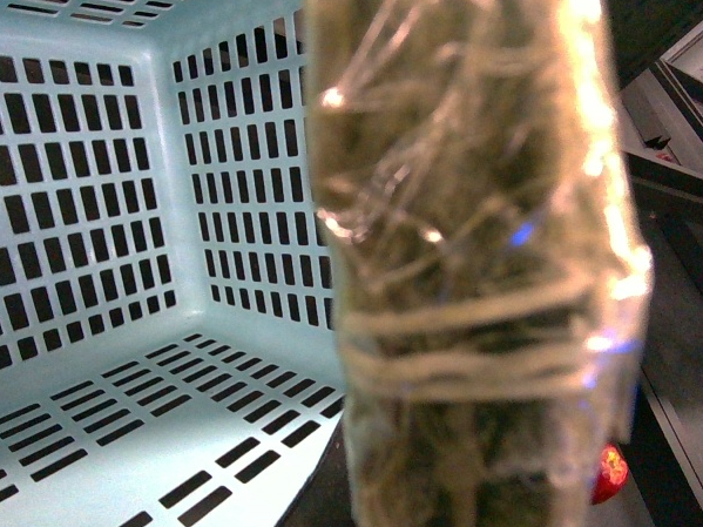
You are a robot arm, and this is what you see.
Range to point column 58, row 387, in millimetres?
285 millimetres
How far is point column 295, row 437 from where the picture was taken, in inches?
9.5 inches
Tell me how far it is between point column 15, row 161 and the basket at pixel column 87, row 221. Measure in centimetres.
5.1 centimetres
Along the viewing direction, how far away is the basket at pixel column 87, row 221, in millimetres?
295 millimetres
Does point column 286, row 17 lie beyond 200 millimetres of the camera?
yes
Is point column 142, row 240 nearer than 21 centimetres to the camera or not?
no
